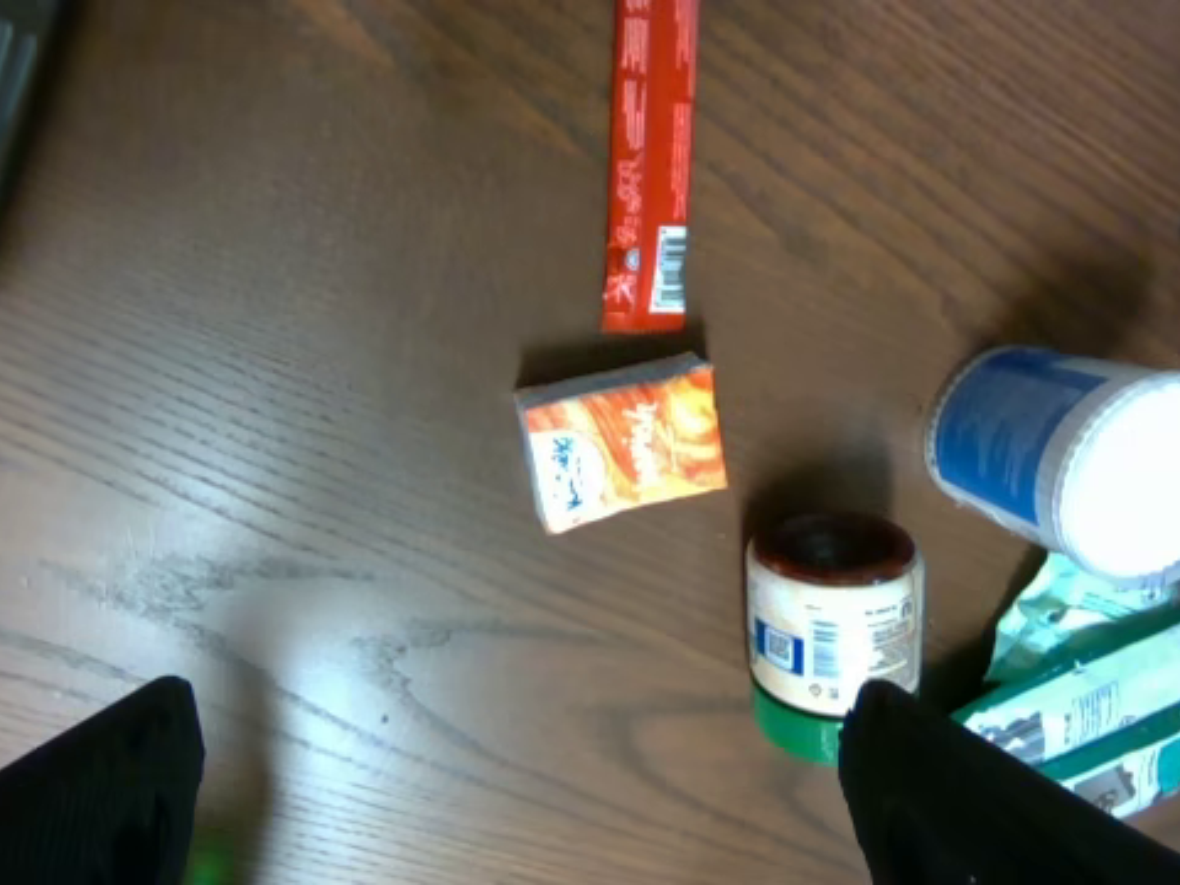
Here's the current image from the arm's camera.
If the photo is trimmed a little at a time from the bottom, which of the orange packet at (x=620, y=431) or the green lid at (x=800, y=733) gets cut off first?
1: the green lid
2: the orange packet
1
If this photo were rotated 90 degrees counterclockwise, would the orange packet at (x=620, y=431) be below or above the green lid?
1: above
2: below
2
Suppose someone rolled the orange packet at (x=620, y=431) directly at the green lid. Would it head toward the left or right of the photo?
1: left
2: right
2
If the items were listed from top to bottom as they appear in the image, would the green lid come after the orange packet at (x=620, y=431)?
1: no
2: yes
2
